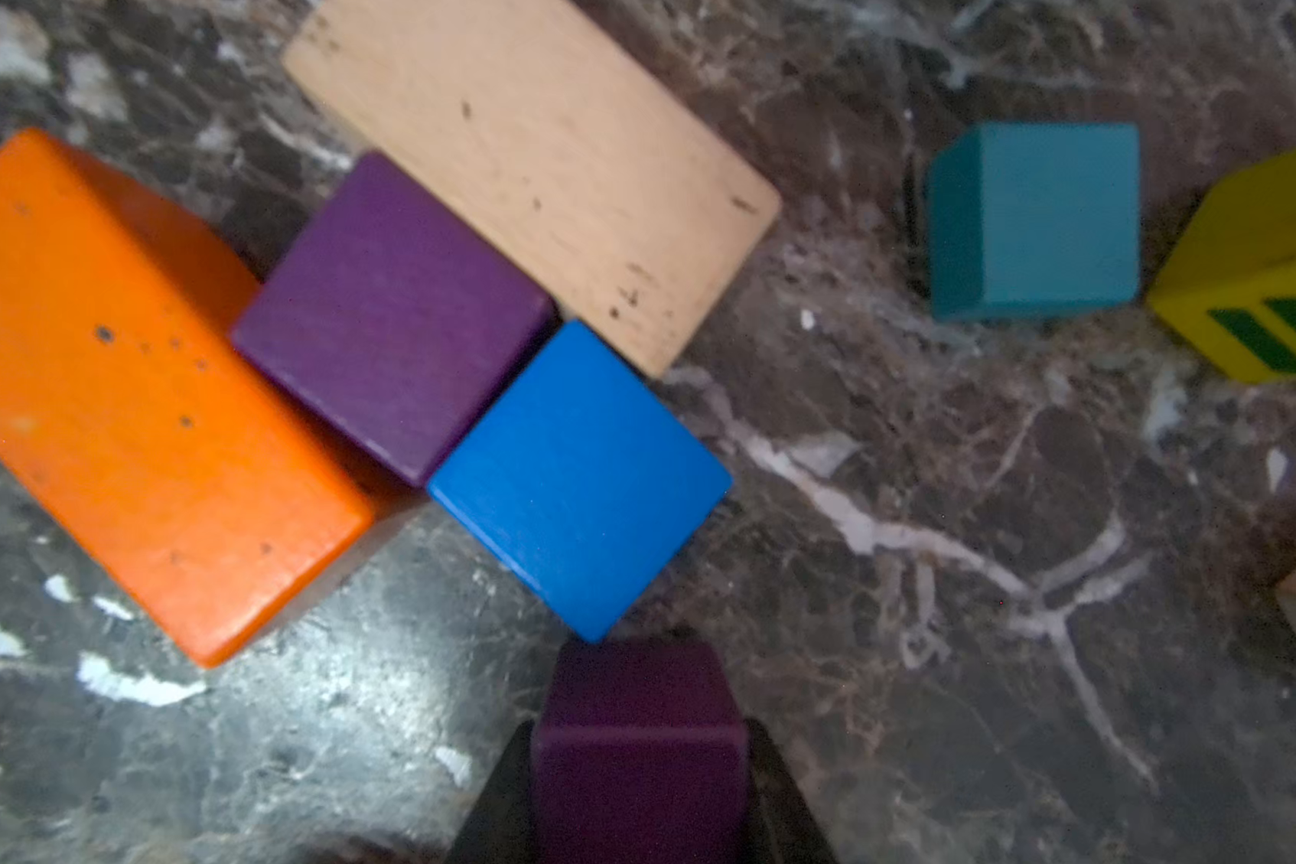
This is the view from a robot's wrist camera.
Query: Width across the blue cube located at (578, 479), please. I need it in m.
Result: 0.030 meters
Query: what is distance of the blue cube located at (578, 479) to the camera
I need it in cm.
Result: 6.8 centimeters
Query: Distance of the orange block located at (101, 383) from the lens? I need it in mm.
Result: 63 millimeters
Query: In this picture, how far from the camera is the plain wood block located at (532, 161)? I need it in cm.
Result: 6.7 centimeters
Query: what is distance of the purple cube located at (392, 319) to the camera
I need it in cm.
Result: 6.6 centimeters
